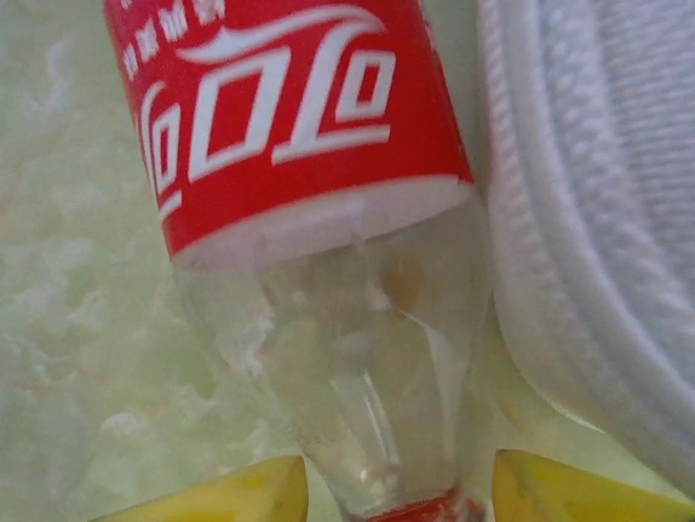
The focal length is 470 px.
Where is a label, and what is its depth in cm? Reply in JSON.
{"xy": [275, 103], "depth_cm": 6.8}
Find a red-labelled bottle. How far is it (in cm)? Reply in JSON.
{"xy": [308, 170], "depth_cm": 6.8}
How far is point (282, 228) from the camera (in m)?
0.07
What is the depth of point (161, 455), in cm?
13.4
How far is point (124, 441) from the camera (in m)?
0.14
